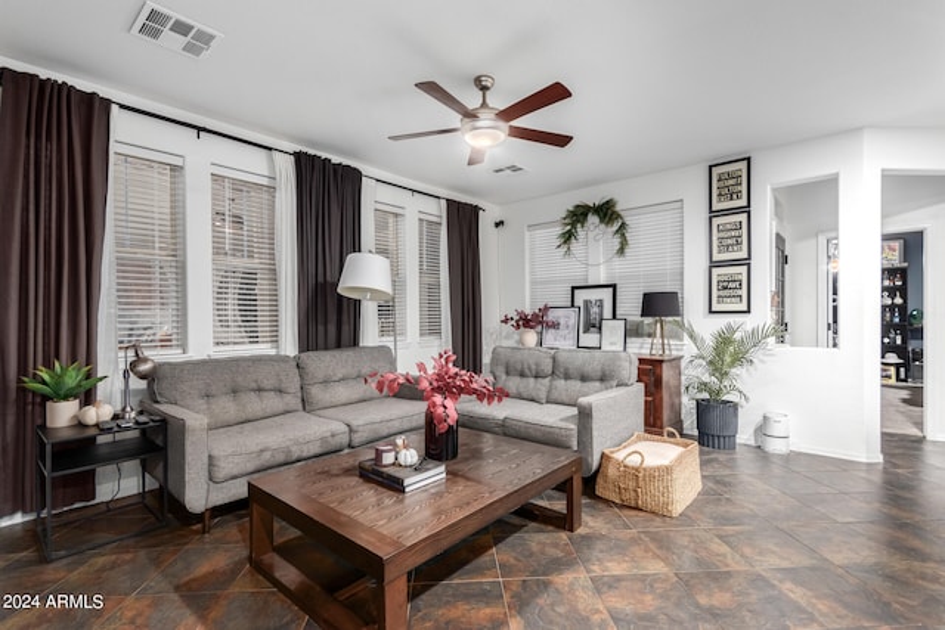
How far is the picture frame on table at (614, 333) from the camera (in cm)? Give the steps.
Opposite edges: (613, 318), (613, 351)
True size ≈ 35.0 cm
Apparent size = 351 - 318 = 33 px
Focal length ≈ 460 px
Distance from the camera = focal length · true size / apparent size = 460 · 35.0 / 33 = 487.9 cm
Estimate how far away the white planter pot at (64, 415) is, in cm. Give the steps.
Opposite edges: (45, 409), (79, 409)
True size ≈ 18.4 cm
Apparent size = 79 - 45 = 34 px
Distance from the camera = focal length · true size / apparent size = 460 · 18.4 / 34 = 248.9 cm
